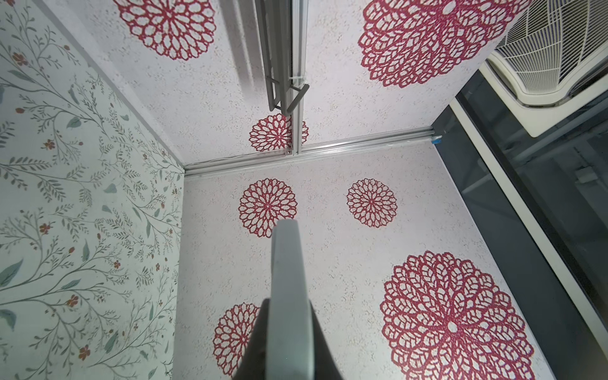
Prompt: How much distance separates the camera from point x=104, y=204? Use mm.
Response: 393mm

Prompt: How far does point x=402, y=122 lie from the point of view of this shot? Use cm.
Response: 77.6cm

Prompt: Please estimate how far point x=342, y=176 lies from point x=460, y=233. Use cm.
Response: 41.2cm

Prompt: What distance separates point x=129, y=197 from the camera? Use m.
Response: 0.463m

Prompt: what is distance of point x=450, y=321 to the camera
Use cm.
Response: 59.3cm

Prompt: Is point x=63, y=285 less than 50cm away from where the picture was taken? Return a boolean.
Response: true

